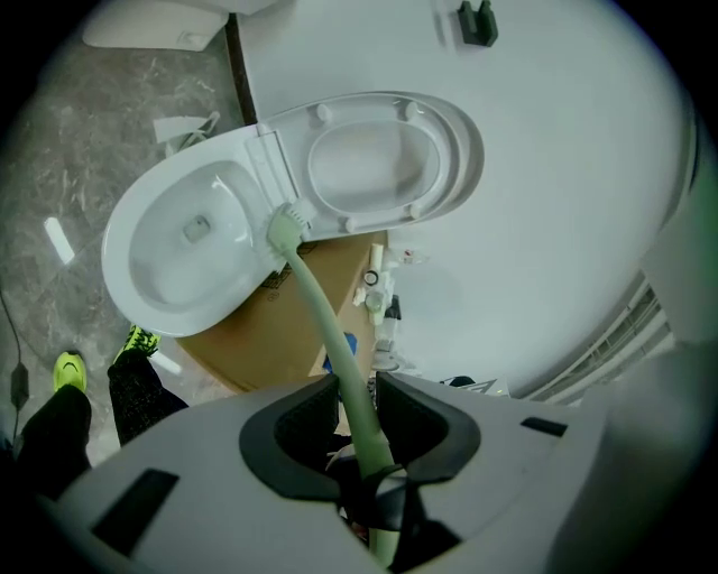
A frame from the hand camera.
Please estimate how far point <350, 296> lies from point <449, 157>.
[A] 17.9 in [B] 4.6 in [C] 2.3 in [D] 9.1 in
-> A
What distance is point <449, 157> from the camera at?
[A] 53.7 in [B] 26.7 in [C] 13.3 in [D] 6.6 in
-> C
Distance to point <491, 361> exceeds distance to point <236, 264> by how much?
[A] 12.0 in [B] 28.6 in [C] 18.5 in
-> B
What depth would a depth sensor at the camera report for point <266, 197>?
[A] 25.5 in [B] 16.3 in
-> B
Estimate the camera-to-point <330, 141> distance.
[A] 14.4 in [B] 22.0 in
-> A
